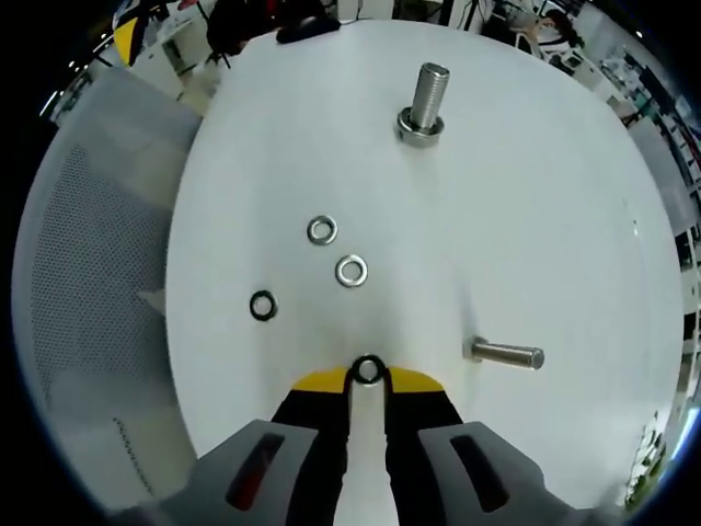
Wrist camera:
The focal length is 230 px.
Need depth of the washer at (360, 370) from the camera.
12.2 cm

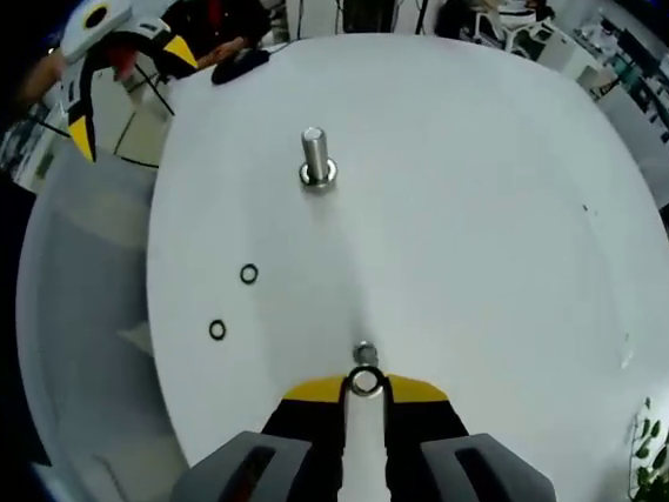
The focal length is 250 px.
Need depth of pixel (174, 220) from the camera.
24.0 cm

